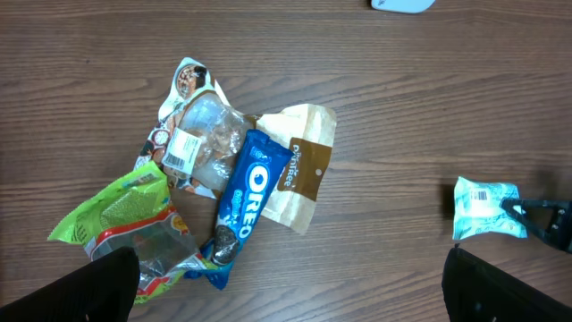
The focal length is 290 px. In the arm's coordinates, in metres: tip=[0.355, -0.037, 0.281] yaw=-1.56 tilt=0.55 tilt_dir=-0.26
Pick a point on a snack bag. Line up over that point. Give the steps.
Snack bag: at (128, 217)
Where the gripper would land: (252, 206)
Offset right in the picture ≈ -0.133 m
Offset up in the picture ≈ -0.012 m
Picture right, in the arm's axes = (cos(yaw), sin(yaw)) = (cos(-1.56), sin(-1.56)) = (0.011, -1.000)
Picture up, in the arm's axes = (-sin(yaw), cos(yaw)) = (1.000, 0.011)
Move = offset right × picture right + offset up × picture up = -0.133 × (0.011, -1.000) + (-0.012) × (1.000, 0.011) = (-0.013, 0.133) m
Target = tip + move = (0.355, -0.037) + (-0.013, 0.133) = (0.342, 0.096) m
Length of the move = √((-0.013)² + 0.133²) = 0.134 m
Lined up before moving (within 0.02 m)? 0.134 ≥ 0.02, so no
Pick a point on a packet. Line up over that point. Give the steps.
Packet: at (481, 217)
Where the gripper would land: (252, 206)
Offset right in the picture ≈ 0.313 m
Offset up in the picture ≈ -0.019 m
Picture right, in the arm's axes = (cos(yaw), sin(yaw)) = (cos(-1.56), sin(-1.56)) = (0.011, -1.000)
Picture up, in the arm's axes = (-sin(yaw), cos(yaw)) = (1.000, 0.011)
Move = offset right × picture right + offset up × picture up = 0.313 × (0.011, -1.000) + (-0.019) × (1.000, 0.011) = (-0.016, -0.313) m
Target = tip + move = (0.355, -0.037) + (-0.016, -0.313) = (0.339, -0.350) m
Length of the move = √((-0.016)² + (-0.313)²) = 0.313 m
Lined up before moving (within 0.02 m)? 0.313 ≥ 0.02, so no
